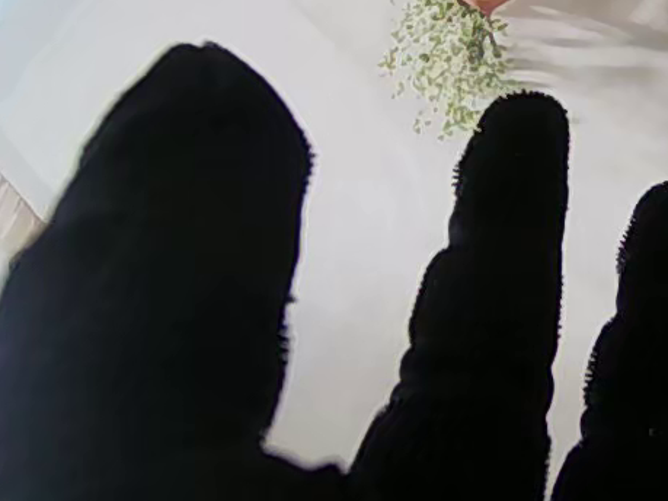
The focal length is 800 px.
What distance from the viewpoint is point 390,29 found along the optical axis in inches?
31.55

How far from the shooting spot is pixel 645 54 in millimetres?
613

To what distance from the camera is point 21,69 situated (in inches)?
48.12

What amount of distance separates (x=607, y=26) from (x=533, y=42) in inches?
2.90

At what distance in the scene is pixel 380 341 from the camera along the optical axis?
75.9 cm

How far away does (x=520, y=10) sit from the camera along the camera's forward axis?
0.70 m

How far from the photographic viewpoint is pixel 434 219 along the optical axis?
741 millimetres

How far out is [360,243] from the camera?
2.607 feet

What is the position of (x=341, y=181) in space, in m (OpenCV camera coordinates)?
(0.011, -0.070, 0.824)

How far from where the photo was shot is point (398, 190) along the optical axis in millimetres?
775

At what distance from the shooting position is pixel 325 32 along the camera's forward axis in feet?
2.83

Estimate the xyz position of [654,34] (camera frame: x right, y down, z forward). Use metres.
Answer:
(0.260, -0.178, 0.608)

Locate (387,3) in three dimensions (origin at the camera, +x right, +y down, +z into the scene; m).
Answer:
(0.053, -0.250, 0.807)

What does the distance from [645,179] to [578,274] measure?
0.10 m
